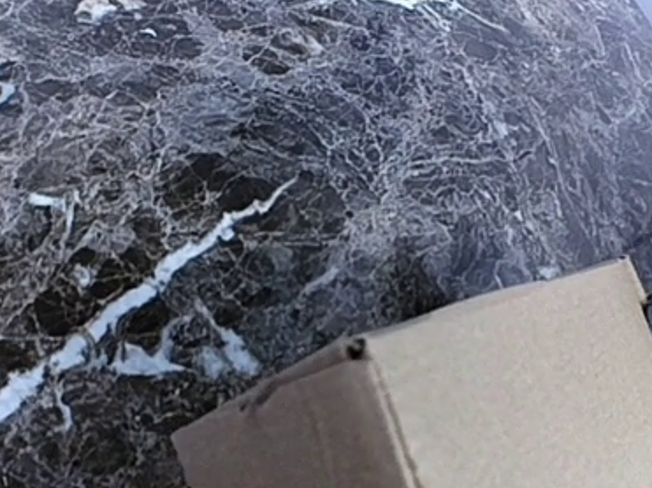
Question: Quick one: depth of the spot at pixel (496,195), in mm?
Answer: 273

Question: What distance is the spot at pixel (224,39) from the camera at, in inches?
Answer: 8.9

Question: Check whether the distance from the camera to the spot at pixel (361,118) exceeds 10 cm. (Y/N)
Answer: Y

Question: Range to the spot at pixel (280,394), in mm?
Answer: 92

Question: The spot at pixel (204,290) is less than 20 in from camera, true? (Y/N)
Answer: Y

